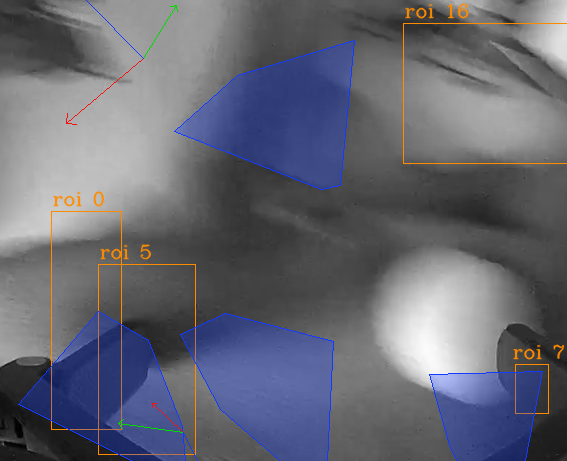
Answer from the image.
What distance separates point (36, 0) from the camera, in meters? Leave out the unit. 0.34
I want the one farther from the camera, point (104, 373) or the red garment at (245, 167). red garment at (245, 167)
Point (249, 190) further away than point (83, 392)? Yep
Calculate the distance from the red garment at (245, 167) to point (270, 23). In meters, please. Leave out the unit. 0.07
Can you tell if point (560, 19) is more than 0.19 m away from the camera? Yep
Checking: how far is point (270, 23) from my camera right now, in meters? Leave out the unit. 0.25
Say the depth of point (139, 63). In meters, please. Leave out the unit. 0.26
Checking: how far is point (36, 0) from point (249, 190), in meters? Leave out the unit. 0.23
